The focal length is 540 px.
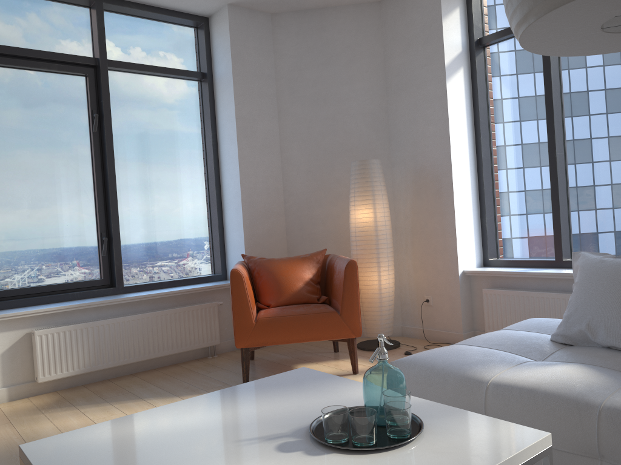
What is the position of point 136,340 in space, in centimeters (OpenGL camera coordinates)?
(-132, -82, -408)

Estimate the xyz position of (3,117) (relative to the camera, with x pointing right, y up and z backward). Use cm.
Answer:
(-225, 84, -395)

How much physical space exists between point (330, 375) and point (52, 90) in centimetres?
334

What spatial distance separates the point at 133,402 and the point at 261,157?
7.63 ft

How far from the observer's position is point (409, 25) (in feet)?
14.9

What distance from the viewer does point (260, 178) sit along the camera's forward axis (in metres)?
4.77

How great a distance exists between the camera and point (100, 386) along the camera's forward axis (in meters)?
3.84

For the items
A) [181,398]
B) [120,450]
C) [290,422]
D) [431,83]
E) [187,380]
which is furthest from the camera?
[431,83]

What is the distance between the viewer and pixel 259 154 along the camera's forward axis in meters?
4.77

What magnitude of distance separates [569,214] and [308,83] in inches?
96.7

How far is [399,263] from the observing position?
15.7 feet

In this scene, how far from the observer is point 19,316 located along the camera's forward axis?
3620 millimetres

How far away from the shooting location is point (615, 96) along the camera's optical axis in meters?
3.75

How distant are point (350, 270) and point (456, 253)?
1.11m

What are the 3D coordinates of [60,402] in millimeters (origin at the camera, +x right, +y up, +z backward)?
(-1642, -1117, -3531)

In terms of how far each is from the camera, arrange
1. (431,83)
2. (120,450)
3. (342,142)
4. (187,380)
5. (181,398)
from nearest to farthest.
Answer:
(120,450) → (181,398) → (187,380) → (431,83) → (342,142)

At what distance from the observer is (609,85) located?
3.77 meters

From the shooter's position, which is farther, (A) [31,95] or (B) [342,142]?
(B) [342,142]

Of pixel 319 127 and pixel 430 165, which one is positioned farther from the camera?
pixel 319 127

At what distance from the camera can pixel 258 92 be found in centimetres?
479

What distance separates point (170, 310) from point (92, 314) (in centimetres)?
58

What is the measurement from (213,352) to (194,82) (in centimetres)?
243
